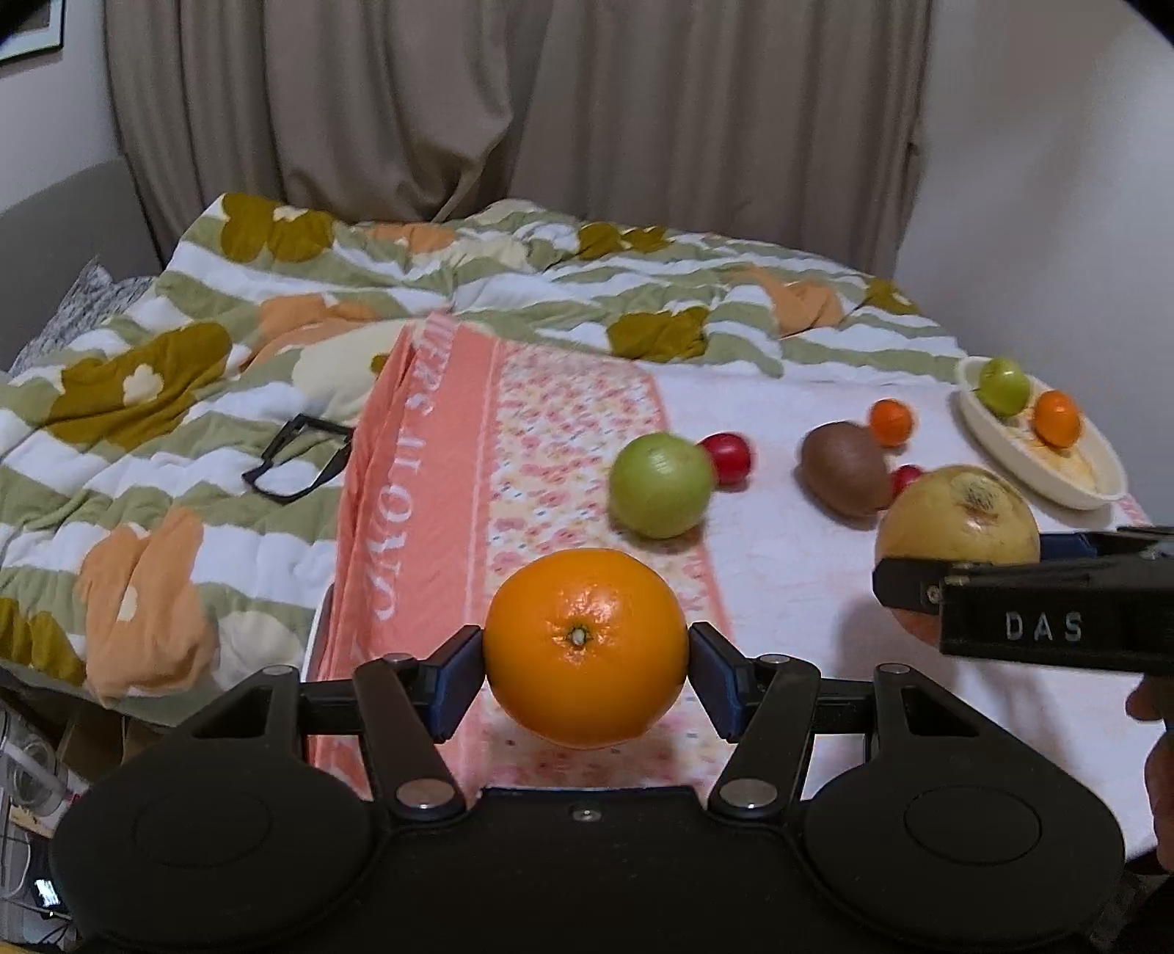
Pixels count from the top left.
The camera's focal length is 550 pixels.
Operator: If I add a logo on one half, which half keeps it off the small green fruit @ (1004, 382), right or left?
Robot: left
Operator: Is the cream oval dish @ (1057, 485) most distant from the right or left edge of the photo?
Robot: left
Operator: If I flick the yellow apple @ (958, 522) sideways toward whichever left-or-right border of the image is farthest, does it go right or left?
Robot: left
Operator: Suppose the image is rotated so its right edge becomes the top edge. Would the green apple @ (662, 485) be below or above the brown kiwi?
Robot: below
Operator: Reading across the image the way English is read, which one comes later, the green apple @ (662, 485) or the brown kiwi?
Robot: the brown kiwi
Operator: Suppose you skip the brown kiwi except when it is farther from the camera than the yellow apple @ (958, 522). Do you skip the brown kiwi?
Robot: no
